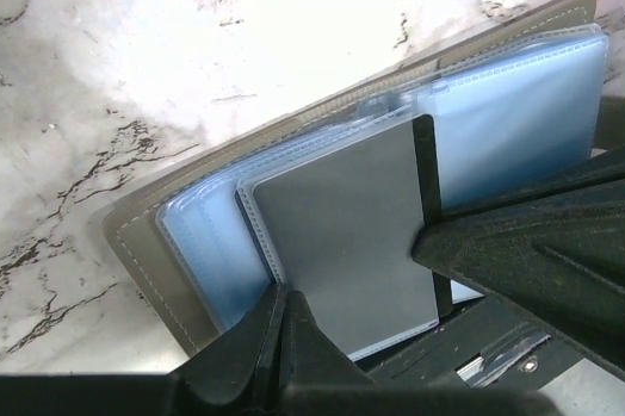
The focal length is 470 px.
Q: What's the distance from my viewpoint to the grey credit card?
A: 13.8 cm.
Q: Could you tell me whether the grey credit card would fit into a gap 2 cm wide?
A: No.
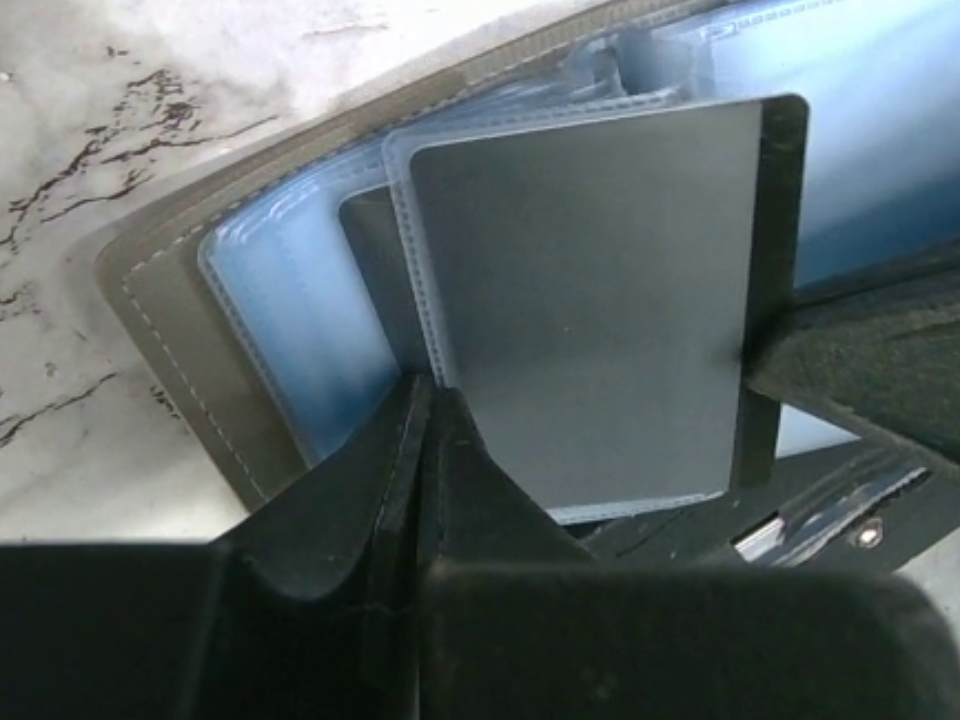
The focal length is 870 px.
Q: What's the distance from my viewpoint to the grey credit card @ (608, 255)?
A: 13.1 cm.
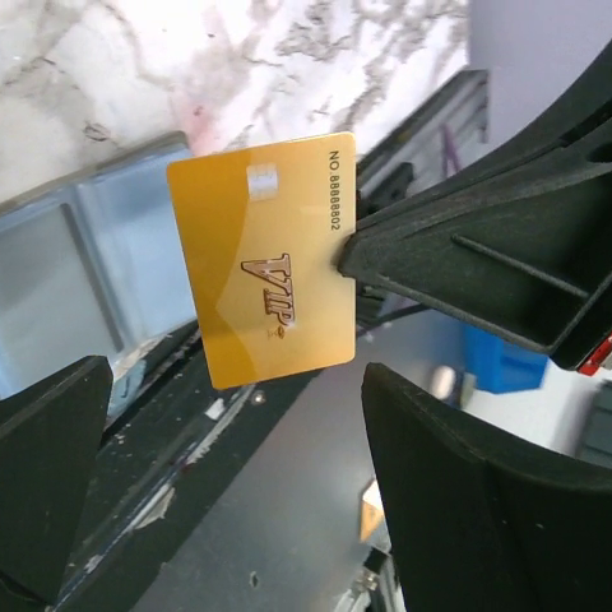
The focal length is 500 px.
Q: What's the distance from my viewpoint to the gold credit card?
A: 14.7 cm.
